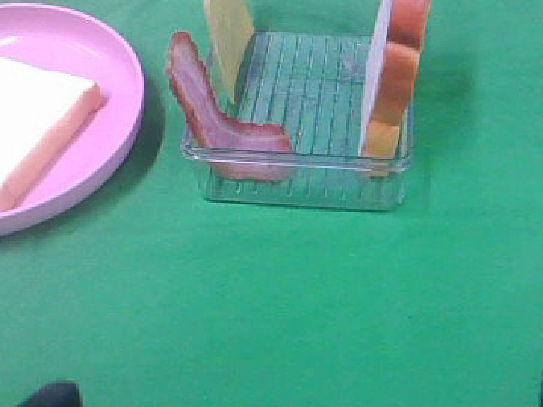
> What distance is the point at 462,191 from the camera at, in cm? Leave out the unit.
46.5
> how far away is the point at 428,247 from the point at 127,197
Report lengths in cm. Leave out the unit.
18.6
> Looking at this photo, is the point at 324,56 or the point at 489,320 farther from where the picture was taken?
point at 324,56
